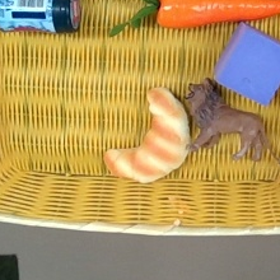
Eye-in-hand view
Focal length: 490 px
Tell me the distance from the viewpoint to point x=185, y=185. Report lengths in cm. The depth is 58.2 cm.
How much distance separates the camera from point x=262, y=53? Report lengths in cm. 47.1 cm from the camera.
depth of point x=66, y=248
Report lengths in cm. Depth: 65.0 cm.
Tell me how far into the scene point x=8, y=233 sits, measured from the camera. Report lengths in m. I'd say 0.654 m.
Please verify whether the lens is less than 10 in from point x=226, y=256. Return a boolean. false
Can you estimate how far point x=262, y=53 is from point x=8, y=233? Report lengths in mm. roughly 392 mm
